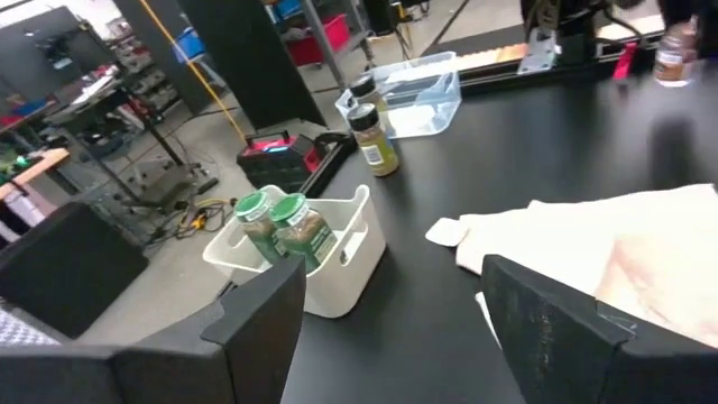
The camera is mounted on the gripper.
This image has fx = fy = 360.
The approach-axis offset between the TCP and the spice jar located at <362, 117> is 425 mm.
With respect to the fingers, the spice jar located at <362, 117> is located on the left.
